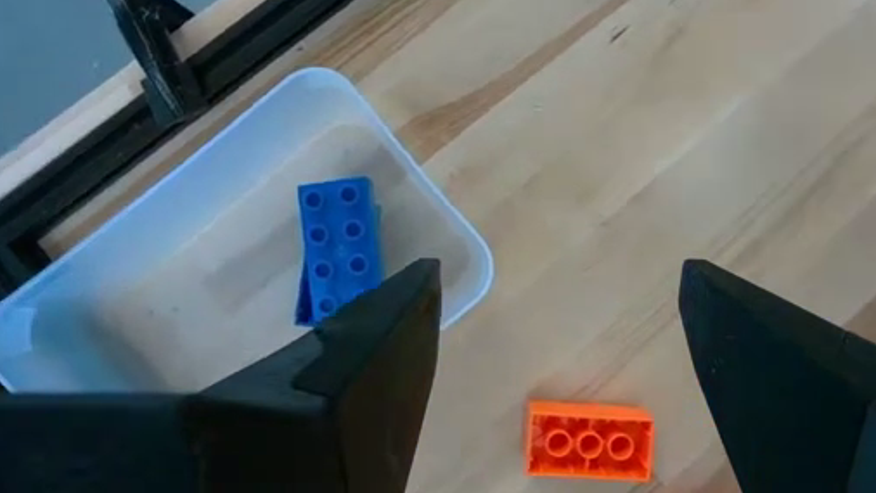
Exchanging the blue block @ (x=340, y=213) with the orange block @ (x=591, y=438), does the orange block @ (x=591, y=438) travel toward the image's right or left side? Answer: Left
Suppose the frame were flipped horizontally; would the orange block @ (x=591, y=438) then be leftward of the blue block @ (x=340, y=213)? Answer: Yes
